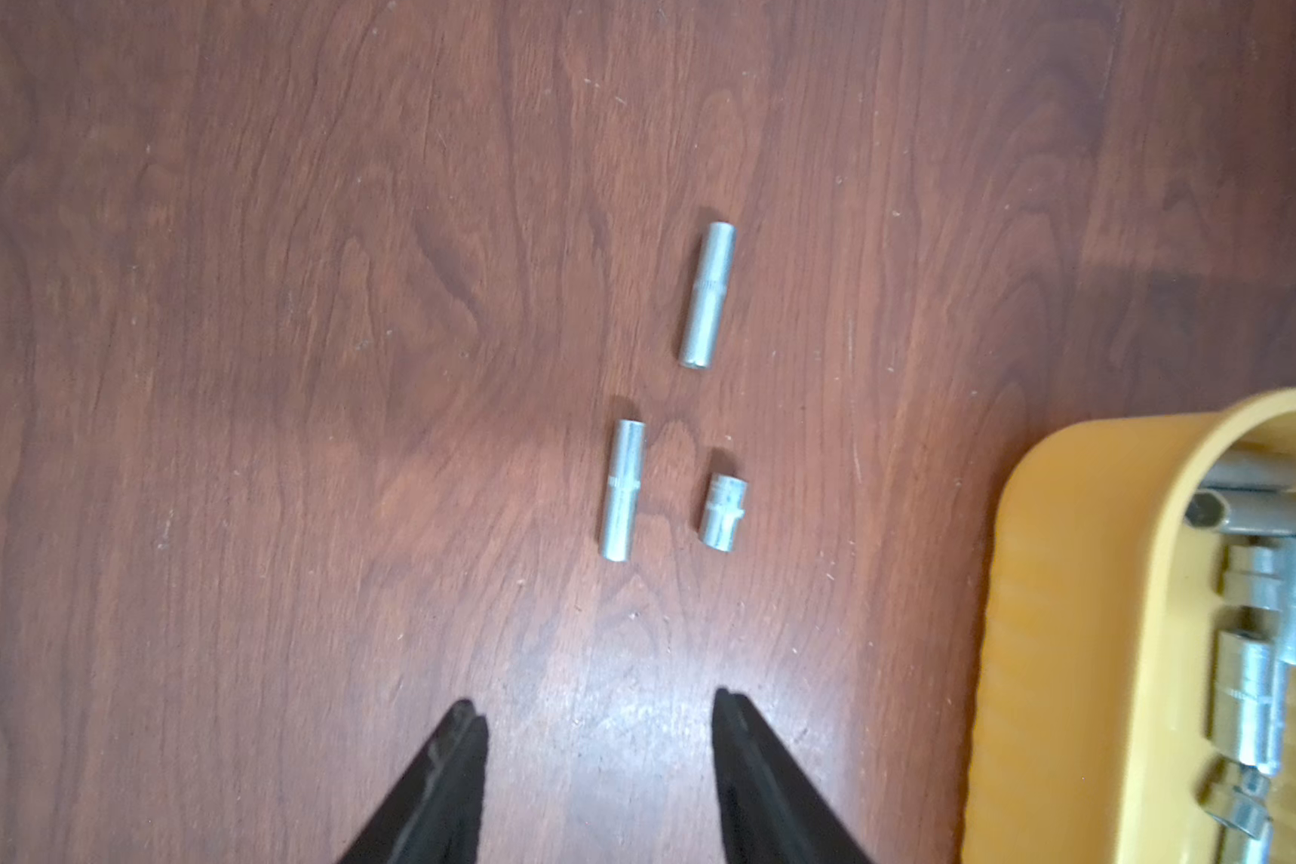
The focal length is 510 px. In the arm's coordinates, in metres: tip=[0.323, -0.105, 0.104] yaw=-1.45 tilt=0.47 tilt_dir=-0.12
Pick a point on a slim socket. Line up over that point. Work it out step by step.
Slim socket: at (714, 274)
Where the gripper would land: (577, 557)
Offset right in the picture ≈ 0.048 m
Offset up in the picture ≈ 0.096 m
Picture right, in the arm's axes = (cos(yaw), sin(yaw)) = (cos(-1.45), sin(-1.45)) = (0.121, -0.993)
Picture up, in the arm's axes = (-sin(yaw), cos(yaw)) = (0.993, 0.121)
Move = offset right × picture right + offset up × picture up = 0.048 × (0.121, -0.993) + 0.096 × (0.993, 0.121) = (0.101, -0.036) m
Target = tip + move = (0.323, -0.105) + (0.101, -0.036) = (0.424, -0.141) m
Distance to move = √(0.101² + (-0.036)²) = 0.107 m
Lined up already (within 0.02 m)? 0.107 ≥ 0.02, so no
